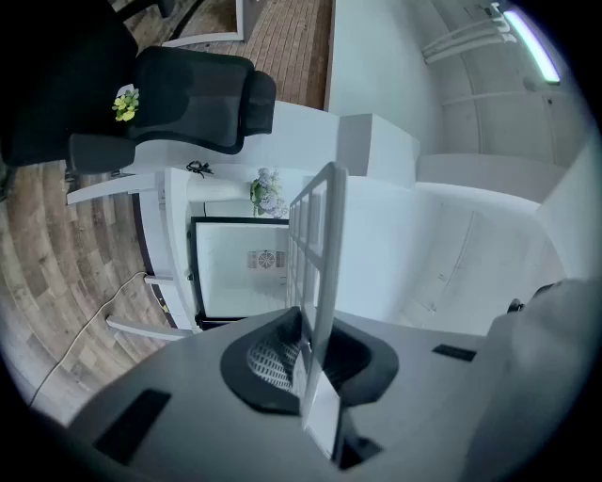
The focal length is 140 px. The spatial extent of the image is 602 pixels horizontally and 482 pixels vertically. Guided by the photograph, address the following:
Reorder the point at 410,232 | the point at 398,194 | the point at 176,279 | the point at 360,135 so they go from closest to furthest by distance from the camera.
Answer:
1. the point at 176,279
2. the point at 360,135
3. the point at 398,194
4. the point at 410,232

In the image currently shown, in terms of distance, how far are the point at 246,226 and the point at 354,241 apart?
0.85m

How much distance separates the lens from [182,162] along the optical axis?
52.4cm

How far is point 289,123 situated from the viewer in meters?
0.64

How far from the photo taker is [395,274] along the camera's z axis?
4.667ft

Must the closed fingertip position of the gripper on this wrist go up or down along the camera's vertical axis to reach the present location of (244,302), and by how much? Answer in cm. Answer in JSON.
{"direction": "down", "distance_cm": 26.0}

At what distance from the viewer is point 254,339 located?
63 mm

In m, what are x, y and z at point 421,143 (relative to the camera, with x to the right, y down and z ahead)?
(0.926, -0.739, 0.778)

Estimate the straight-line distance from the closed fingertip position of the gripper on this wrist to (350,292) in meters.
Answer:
1.30

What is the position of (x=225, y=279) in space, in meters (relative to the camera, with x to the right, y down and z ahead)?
(-0.382, 0.201, 0.641)

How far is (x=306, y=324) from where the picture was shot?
3.63 inches

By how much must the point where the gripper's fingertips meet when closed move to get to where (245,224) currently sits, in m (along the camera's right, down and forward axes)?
(-0.203, -0.102, 0.354)

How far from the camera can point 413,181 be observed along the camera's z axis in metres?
0.86

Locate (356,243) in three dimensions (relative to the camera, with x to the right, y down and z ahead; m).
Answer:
(0.427, 0.036, 1.087)

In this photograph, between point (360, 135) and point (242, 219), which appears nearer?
point (242, 219)

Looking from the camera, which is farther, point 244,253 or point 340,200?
point 244,253

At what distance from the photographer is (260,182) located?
0.42m

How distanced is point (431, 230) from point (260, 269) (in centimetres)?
202.0

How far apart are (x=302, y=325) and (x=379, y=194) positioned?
1177 mm

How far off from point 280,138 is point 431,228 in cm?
195.4

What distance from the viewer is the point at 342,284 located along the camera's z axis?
118.4cm

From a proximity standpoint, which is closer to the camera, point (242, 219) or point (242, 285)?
point (242, 219)

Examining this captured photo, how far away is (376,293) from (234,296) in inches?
55.76

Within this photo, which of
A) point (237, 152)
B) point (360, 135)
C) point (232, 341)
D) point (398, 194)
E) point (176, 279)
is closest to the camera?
point (232, 341)

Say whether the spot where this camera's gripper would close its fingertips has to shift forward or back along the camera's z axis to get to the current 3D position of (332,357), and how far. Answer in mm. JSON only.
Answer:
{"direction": "back", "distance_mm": 40}

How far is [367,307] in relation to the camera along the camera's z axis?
1428 millimetres

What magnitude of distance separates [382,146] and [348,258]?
0.83 meters
